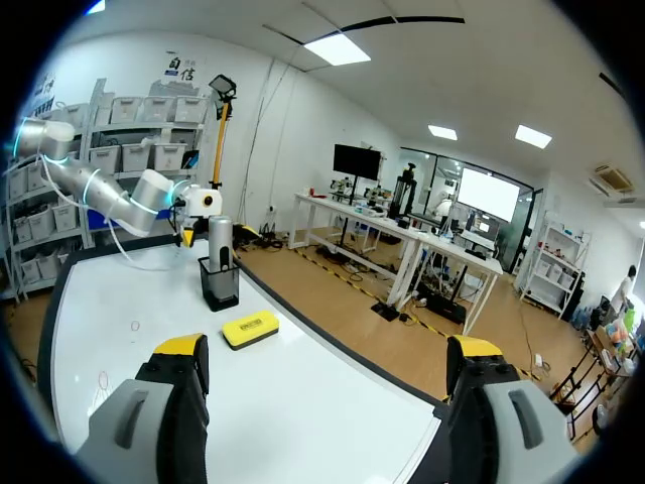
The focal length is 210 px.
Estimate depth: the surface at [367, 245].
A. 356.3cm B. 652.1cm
A.
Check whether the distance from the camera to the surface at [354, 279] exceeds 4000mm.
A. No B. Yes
A.
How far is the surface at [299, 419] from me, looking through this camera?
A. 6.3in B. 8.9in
B.
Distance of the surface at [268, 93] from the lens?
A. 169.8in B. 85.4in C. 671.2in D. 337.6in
B.
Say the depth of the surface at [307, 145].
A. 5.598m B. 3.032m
B.
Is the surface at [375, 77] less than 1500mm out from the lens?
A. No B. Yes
A.
